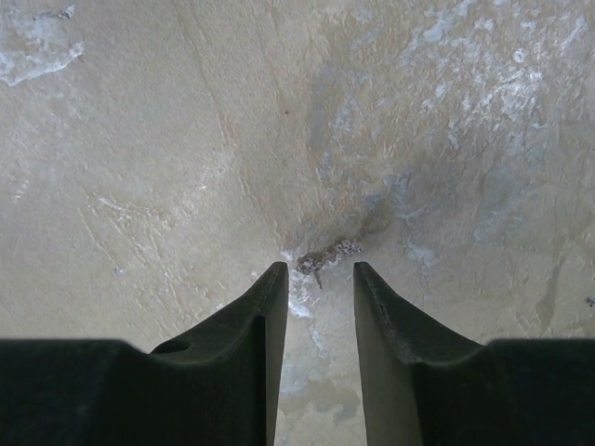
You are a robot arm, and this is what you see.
The estimated depth of the spot at column 284, row 192 from the camera is 15.1 centimeters.
The spot at column 338, row 202 appears at a camera distance of 15.1 centimeters.
The spot at column 355, row 252 is at a depth of 15.8 centimeters.
The z-distance from the camera to the spot at column 96, row 216 is 16.1 centimeters.
